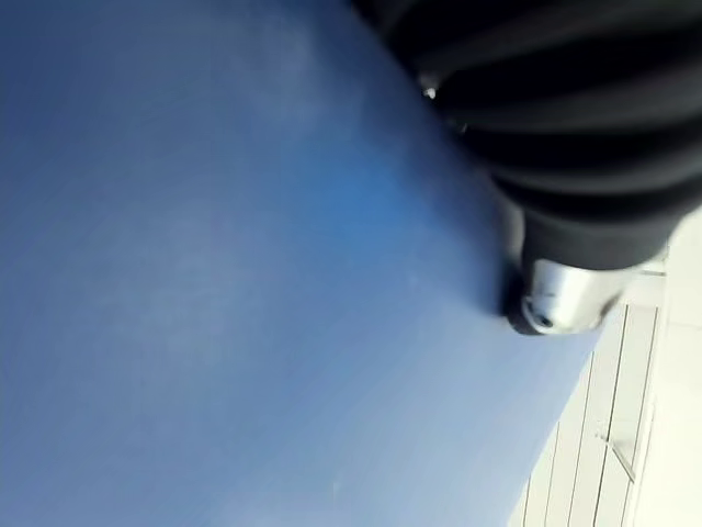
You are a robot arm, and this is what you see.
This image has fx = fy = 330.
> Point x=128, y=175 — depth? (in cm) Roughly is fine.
The camera is 4 centimeters from point x=128, y=175.
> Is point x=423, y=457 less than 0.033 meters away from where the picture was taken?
No.
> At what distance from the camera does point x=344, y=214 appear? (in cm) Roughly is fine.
Point x=344, y=214 sits about 5 centimeters away.
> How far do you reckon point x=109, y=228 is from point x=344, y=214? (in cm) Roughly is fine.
About 3 centimeters.
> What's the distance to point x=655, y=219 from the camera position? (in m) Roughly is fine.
It's roughly 0.04 meters from the lens.
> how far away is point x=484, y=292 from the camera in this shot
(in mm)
Close to 78 millimeters.
